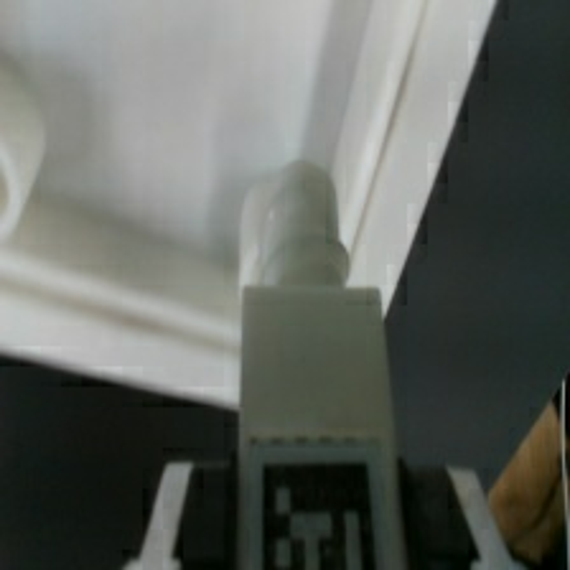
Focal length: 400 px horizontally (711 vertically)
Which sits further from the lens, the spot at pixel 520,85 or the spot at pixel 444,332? spot at pixel 444,332
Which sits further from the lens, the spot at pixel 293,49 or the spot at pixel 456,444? spot at pixel 456,444
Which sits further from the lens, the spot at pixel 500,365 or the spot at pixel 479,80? spot at pixel 500,365
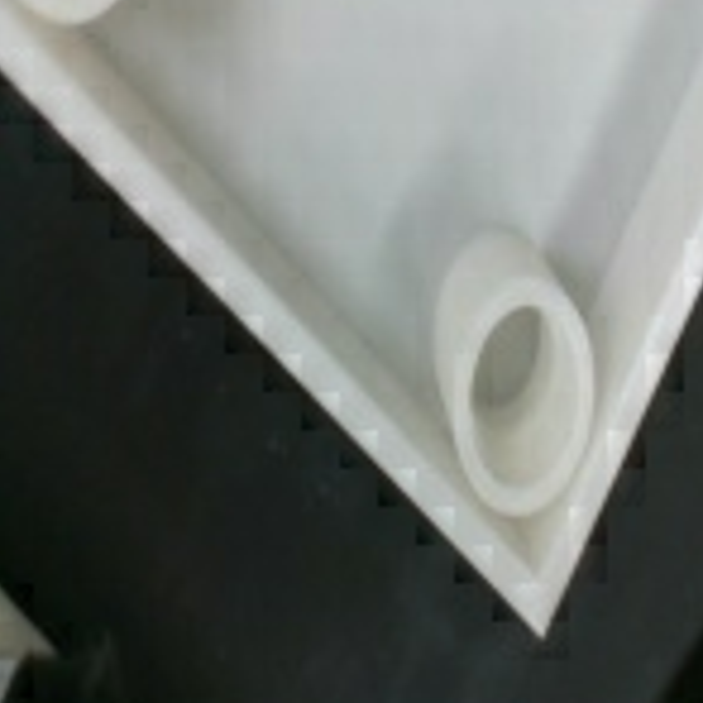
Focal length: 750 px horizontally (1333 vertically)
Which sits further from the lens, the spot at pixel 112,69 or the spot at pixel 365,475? spot at pixel 365,475
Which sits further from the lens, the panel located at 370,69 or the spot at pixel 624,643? spot at pixel 624,643
